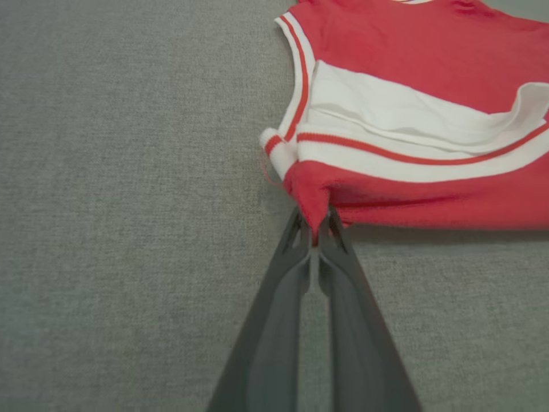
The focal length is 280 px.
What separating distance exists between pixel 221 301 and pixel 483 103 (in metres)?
0.186

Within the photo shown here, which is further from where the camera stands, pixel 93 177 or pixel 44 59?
pixel 44 59

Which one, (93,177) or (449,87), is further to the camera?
(449,87)

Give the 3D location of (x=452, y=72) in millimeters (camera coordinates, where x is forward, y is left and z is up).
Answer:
(167, -118, 89)

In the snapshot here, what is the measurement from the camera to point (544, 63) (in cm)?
18.7

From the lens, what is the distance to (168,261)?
0.382 feet

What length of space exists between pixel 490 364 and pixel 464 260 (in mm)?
45

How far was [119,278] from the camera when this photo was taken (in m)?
0.114

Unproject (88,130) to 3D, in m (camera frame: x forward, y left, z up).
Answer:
(0.140, 0.089, 0.037)

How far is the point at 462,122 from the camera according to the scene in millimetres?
137

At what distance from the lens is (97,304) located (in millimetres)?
110

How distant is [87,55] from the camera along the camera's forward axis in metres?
0.166

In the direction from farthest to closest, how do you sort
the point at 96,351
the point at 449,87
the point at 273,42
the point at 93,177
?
the point at 273,42 > the point at 449,87 > the point at 93,177 > the point at 96,351

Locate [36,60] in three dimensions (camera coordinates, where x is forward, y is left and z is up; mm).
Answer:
(163, 136, 83)

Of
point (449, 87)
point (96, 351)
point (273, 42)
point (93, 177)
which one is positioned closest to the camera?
point (96, 351)

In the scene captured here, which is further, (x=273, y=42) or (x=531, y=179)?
(x=273, y=42)

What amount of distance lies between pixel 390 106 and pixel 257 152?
0.242 feet

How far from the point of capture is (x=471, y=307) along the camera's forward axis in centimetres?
11.6

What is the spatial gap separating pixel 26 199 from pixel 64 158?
23 millimetres

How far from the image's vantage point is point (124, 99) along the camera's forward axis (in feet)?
0.492

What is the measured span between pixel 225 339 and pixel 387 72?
167 millimetres

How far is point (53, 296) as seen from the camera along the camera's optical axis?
11.1cm

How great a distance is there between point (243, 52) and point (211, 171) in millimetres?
92
